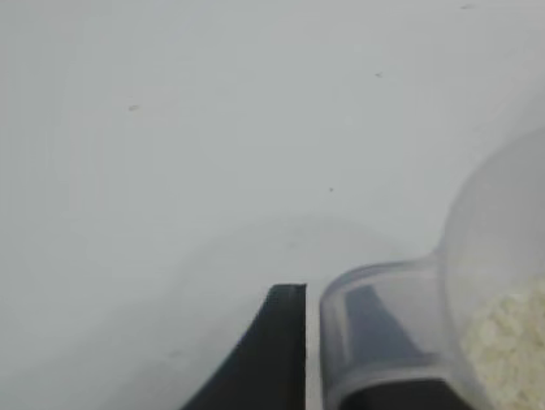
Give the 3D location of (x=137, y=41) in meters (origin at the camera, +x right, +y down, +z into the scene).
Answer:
(-0.061, -0.074, 0.308)

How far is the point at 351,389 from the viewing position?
9.5cm

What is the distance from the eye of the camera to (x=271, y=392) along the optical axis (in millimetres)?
85

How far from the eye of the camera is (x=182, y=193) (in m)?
0.24

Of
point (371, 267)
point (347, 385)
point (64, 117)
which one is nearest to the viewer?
point (347, 385)

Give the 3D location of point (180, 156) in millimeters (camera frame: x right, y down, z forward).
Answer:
(-34, -18, 250)

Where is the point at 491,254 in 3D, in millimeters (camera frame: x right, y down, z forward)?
(65, 15, 195)

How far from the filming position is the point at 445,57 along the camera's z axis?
0.26 meters

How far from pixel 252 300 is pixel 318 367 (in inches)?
1.20

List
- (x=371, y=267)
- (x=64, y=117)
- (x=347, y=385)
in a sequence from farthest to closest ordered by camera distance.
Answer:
1. (x=64, y=117)
2. (x=371, y=267)
3. (x=347, y=385)

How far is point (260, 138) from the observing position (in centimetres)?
24.8

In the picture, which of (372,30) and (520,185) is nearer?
(520,185)

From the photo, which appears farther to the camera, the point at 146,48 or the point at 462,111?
the point at 146,48

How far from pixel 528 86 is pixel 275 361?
7.30 inches

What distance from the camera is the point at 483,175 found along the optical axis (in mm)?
215

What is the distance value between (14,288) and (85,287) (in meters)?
0.02

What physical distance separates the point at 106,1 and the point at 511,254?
0.24 m

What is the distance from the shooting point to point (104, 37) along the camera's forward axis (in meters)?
0.32

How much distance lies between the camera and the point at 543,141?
220 millimetres

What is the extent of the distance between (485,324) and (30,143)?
0.19 meters

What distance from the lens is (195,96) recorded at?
27.2 centimetres

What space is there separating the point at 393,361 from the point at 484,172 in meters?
0.14

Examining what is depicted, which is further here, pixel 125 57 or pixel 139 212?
pixel 125 57
